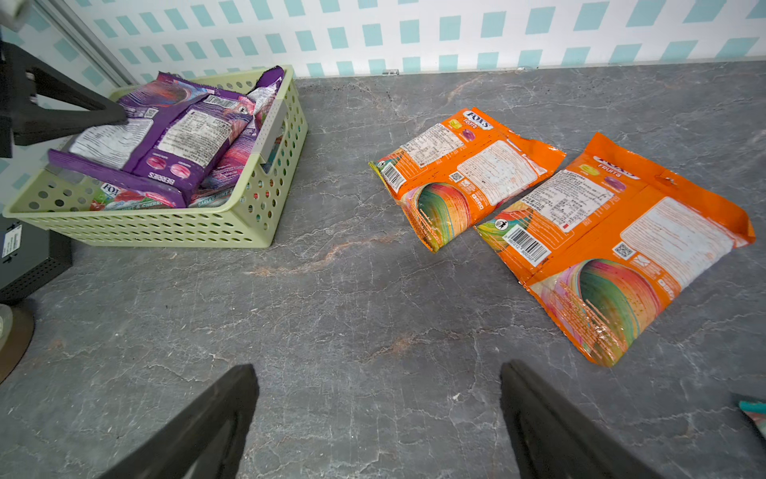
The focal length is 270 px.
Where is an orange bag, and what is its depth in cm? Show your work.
Pixel: (610, 238)
Edges: (539, 301), (681, 176)
Apparent size = √((681 - 539)² + (301 - 176)²) = 189 px
Real size ≈ 16.7 cm
Depth = focal length · real size / apparent size = 270 · 16.7 / 189 = 23.9 cm
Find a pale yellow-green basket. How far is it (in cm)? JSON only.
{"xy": [118, 230], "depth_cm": 30.6}
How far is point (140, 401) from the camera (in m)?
0.250
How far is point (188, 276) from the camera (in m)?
0.311
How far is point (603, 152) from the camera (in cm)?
27.6
